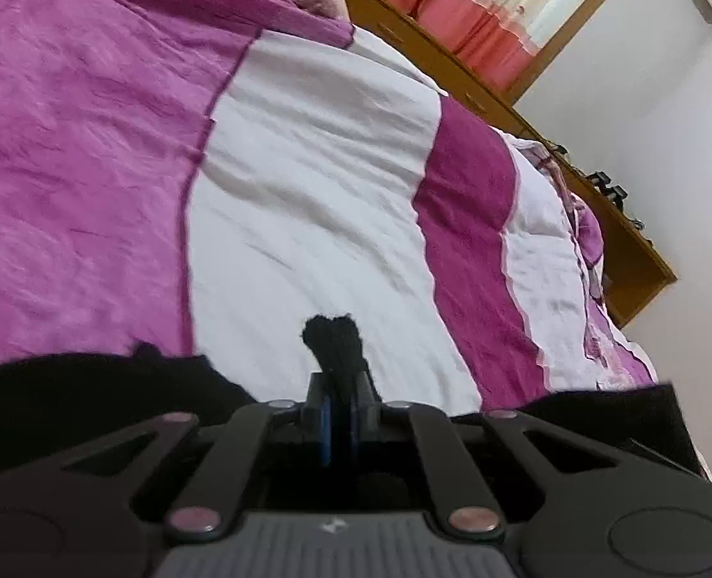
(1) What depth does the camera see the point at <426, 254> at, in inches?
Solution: around 22.9 inches
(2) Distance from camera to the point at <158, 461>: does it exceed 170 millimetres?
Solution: no
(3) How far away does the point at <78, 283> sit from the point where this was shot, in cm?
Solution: around 22.3 centimetres
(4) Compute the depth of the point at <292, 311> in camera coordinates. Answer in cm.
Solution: around 34.9 centimetres
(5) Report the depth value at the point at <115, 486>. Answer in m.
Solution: around 0.063 metres
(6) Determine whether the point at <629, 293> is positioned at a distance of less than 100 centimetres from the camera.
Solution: no
